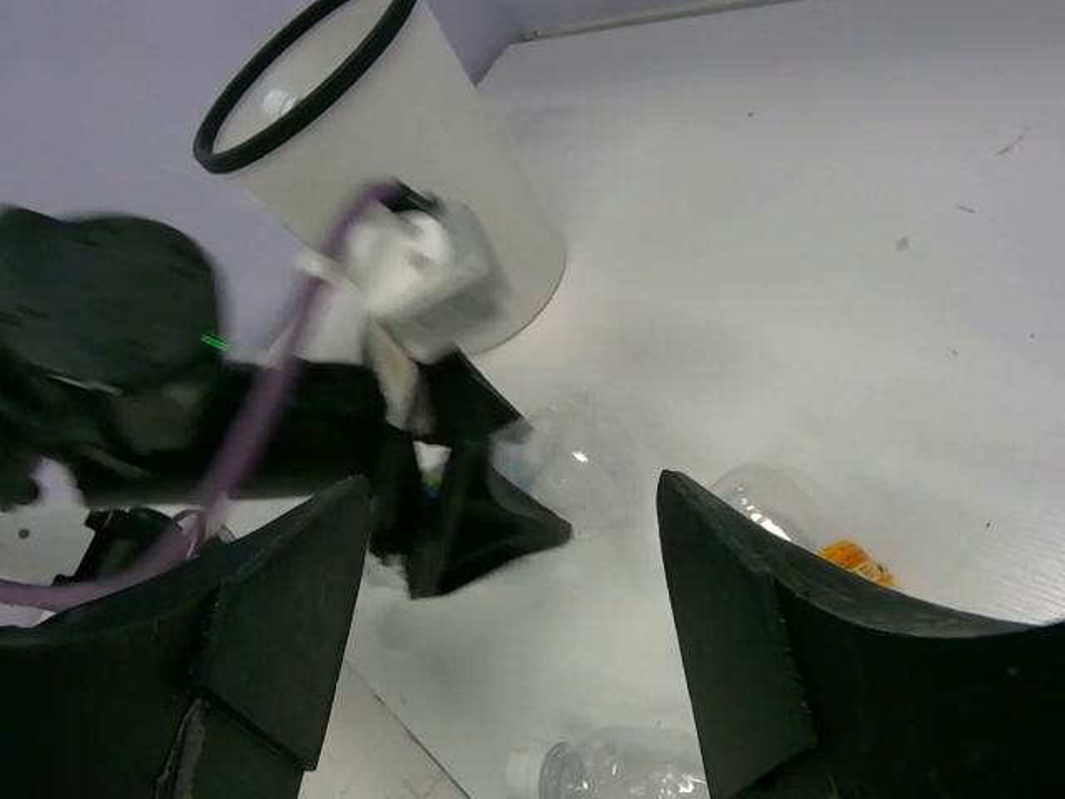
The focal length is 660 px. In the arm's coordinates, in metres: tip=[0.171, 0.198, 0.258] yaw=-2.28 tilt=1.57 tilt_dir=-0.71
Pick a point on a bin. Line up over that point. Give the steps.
Bin: at (475, 180)
Spot straight below the gripper: (781, 725)
Error right in the image ~ -0.095 m
Error up in the image ~ 0.336 m
Image right, in the arm's axes = (cos(yaw), sin(yaw)) = (cos(-2.28), sin(-2.28)) = (-0.651, -0.759)
Image up, in the arm's axes = (-sin(yaw), cos(yaw)) = (0.759, -0.651)
Move = error right * image right + error up * image up = -0.095 * (-0.651, -0.759) + 0.336 * (0.759, -0.651) = (0.317, -0.147) m
Goal = tip + move = (0.171, 0.198) + (0.317, -0.147) = (0.488, 0.051) m
Distance to move = sqrt(0.317**2 + (-0.147)**2) = 0.349 m
Lined up before moving (within 0.02 m)? 0.349 >= 0.02, so no
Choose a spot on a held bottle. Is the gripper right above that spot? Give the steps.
Held bottle: at (574, 466)
Spot straight below the gripper: (781, 725)
Error right in the image ~ -0.096 m
Error up in the image ~ 0.175 m
Image right, in the arm's axes = (cos(yaw), sin(yaw)) = (cos(-2.28), sin(-2.28)) = (-0.651, -0.759)
Image up, in the arm's axes = (-sin(yaw), cos(yaw)) = (0.759, -0.651)
Move = error right * image right + error up * image up = -0.096 * (-0.651, -0.759) + 0.175 * (0.759, -0.651) = (0.195, -0.041) m
Goal = tip + move = (0.171, 0.198) + (0.195, -0.041) = (0.366, 0.157) m
Distance to move = sqrt(0.195**2 + (-0.041)**2) = 0.199 m
Lined up (within 0.02 m)? 0.199 >= 0.02, so no
